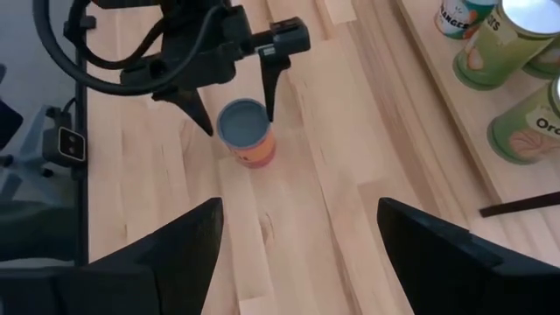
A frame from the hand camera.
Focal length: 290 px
Operator: Does reaching the can located at [518, 31] mean moving the hand left or right?
Robot: Should be right.
Operator: Should the gripper go up or down in the onboard camera view so it's aimed squarely at the can located at [518, 31]?
Robot: Move up in the image.
Operator: From where this photo was taken, how far away is the can located at [518, 31]?
Robot: 10.9 inches, roughly.
